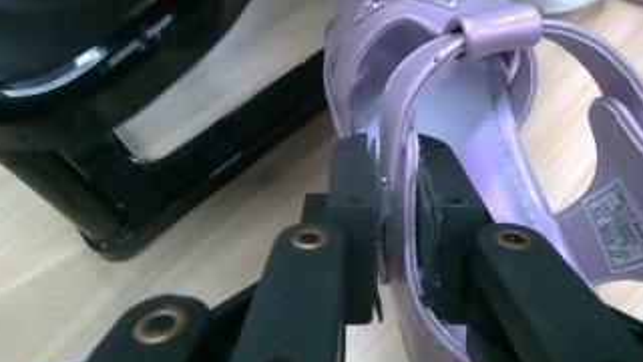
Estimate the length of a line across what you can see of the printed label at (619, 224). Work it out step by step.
Physical span ≈ 2.2 cm
Edges: (604, 189), (638, 268)
Apparent span = √((638 − 604)² + (268 − 189)²) = 86 px
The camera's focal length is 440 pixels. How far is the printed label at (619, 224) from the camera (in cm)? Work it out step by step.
Distance = focal length × physical span / apparent span = 440 × 2.2 / 86 = 11.3 cm
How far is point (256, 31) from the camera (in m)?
0.287
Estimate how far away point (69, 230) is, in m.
0.210
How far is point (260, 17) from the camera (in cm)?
29.5
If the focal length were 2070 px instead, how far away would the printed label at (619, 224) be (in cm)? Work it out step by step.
Distance = focal length × physical span / apparent span = 2070 × 2.2 / 86 = 53.0 cm
